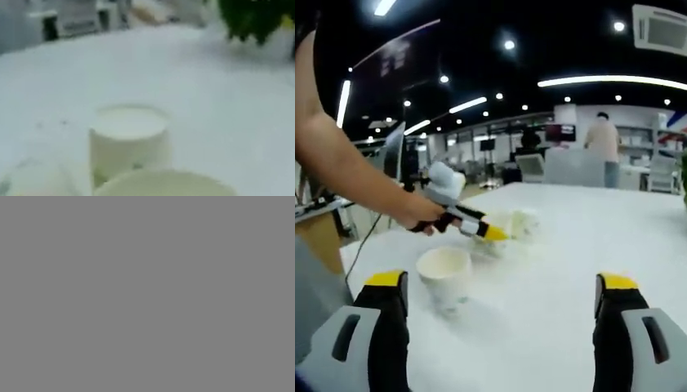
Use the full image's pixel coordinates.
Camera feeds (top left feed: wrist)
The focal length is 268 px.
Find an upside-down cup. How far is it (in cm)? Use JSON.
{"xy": [130, 142], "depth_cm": 15.0}
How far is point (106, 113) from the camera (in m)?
0.179
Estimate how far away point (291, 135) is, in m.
0.327
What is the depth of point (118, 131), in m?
0.158
